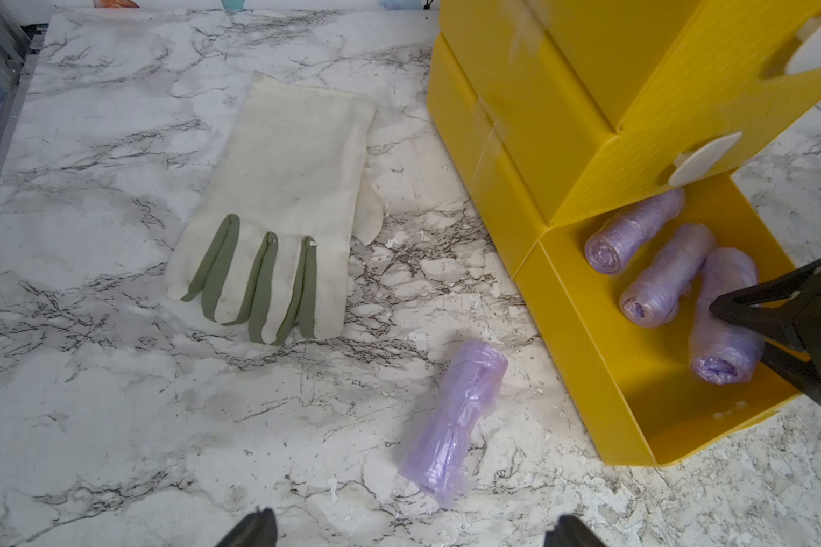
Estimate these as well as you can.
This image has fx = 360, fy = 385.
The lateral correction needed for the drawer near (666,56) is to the right.
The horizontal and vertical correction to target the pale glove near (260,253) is twelve centimetres left and zero centimetres up.
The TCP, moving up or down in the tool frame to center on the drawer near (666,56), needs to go eleven centimetres up.
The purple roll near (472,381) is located seventeen centimetres from the end effector's fingertips.
